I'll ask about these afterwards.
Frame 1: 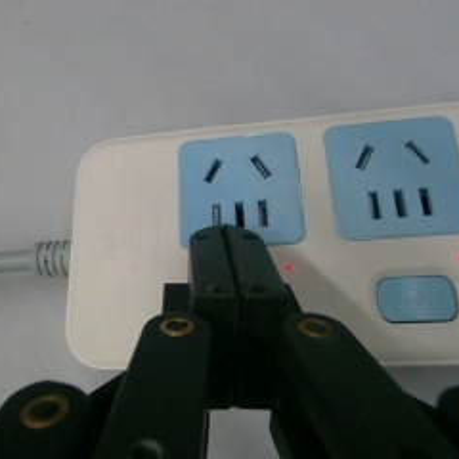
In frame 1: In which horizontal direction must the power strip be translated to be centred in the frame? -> left
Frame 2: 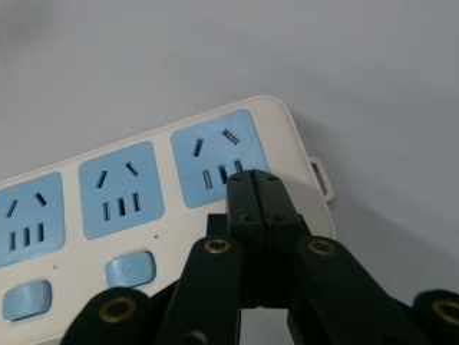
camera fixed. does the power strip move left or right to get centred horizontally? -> right
